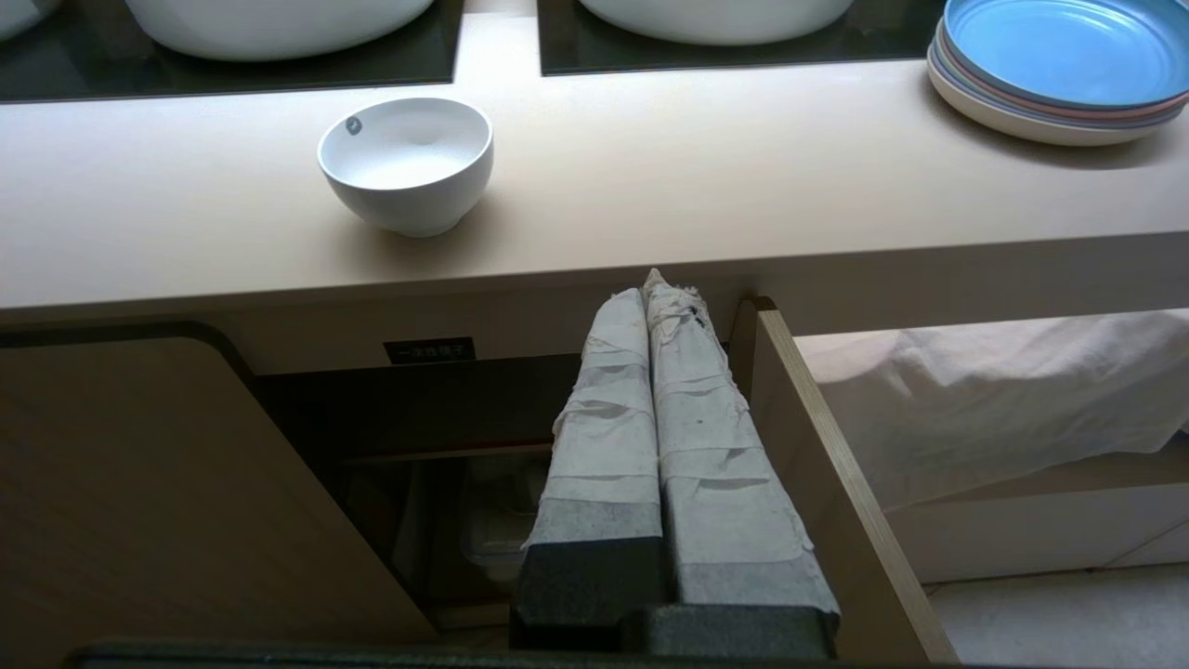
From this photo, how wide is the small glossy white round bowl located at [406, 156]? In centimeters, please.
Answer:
The small glossy white round bowl located at [406, 156] is approximately 11.0 centimeters in width.
